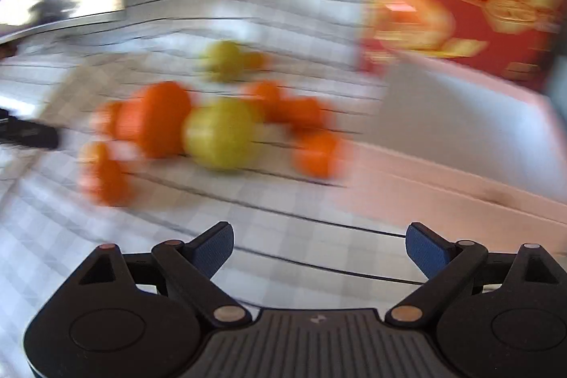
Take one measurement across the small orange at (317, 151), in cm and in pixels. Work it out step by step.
Real size ≈ 3.9 cm
Edge pixels: (314, 176), (320, 130)
Size in the image = √((320 - 314)² + (176 - 130)²) = 46 px
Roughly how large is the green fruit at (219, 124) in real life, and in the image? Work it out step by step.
Real size ≈ 5.8 cm
Edge pixels: (219, 98), (219, 169)
Size in the image = 169 - 98 = 71 px
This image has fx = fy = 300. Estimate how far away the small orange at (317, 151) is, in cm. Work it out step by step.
Distance = focal length × real size / size in the image = 300 × 3.9 / 46 = 25.4 cm
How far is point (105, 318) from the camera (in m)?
0.043
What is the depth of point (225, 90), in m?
0.361
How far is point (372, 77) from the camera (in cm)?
41.0
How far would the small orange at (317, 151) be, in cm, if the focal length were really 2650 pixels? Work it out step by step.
Distance = focal length × real size / size in the image = 2650 × 3.9 / 46 = 224.7 cm
